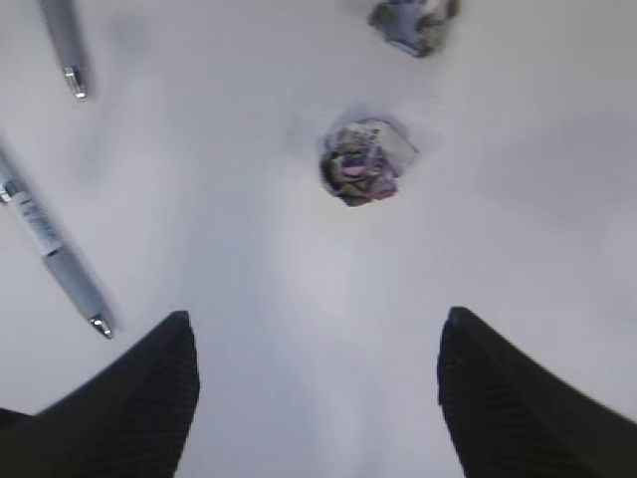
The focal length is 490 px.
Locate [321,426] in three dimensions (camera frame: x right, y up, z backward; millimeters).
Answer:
(1, -123, -292)

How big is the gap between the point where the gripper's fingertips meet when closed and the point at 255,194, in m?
0.149

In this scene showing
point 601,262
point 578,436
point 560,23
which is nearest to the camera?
point 578,436

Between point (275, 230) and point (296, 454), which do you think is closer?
point (275, 230)

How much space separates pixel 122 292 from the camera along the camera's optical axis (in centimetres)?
27.0

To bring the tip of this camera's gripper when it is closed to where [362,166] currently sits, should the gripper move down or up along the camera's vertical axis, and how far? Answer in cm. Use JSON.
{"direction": "up", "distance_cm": 5.1}

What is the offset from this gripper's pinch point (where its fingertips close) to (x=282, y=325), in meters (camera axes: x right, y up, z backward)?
(-0.020, -0.034, -0.156)

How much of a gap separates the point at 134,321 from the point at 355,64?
18.4 centimetres

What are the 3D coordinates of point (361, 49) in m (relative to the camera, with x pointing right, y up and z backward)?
(0.021, 0.086, -0.247)

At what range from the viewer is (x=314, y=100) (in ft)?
0.826

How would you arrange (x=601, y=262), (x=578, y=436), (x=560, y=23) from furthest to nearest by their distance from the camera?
(x=601, y=262)
(x=560, y=23)
(x=578, y=436)

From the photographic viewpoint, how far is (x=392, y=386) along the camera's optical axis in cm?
28.8

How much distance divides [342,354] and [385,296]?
0.139 feet

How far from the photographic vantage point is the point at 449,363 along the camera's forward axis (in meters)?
0.112

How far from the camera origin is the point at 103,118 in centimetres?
25.1

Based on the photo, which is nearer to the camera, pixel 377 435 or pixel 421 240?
pixel 421 240

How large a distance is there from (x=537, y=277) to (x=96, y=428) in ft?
0.840

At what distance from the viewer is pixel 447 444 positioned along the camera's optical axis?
297mm

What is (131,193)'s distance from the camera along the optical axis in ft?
0.849

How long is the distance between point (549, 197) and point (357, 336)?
130mm

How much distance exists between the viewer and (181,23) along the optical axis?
0.243 metres

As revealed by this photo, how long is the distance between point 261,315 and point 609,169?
8.07 inches

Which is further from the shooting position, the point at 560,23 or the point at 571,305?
the point at 571,305

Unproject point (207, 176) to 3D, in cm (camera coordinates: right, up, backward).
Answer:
(-5.9, 2.3, -25.8)

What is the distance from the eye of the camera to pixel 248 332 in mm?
277

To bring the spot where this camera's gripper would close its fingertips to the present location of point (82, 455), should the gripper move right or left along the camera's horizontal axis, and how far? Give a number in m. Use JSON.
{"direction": "left", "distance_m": 0.030}

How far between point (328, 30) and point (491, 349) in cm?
19.4
